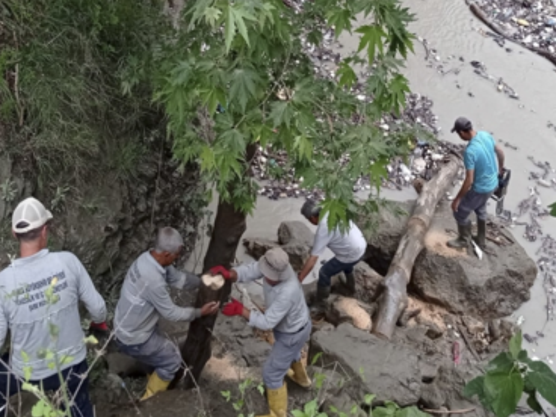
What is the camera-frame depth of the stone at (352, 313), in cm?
571.9
